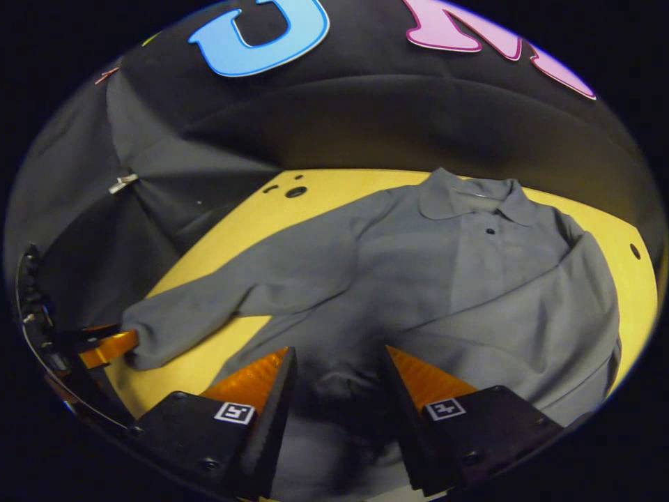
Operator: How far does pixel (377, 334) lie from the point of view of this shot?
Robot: approximately 0.205 metres
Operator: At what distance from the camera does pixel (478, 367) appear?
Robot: approximately 0.142 metres
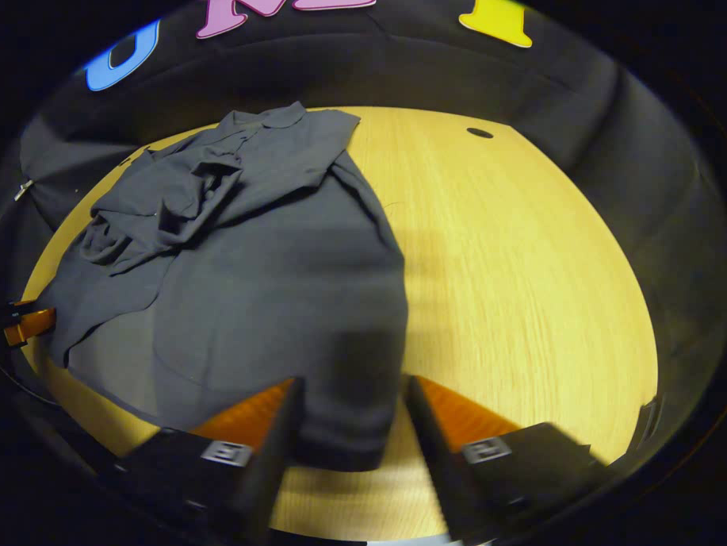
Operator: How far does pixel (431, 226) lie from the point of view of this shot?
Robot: approximately 0.227 metres
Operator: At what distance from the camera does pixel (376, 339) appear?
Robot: approximately 0.158 metres
